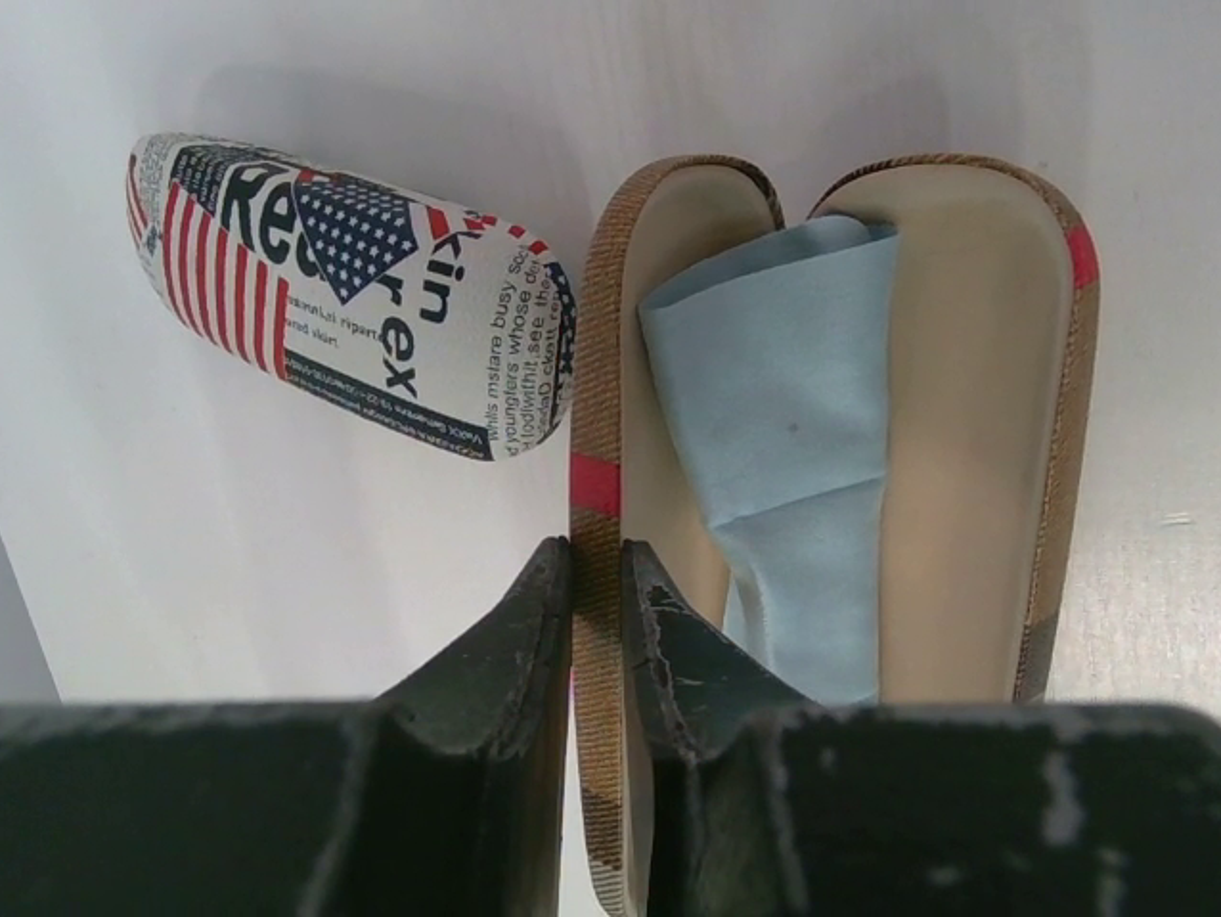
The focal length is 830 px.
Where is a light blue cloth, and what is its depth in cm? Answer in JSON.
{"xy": [766, 322], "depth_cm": 15.1}
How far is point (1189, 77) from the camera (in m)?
0.139
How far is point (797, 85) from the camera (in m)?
0.171
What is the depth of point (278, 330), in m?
0.223
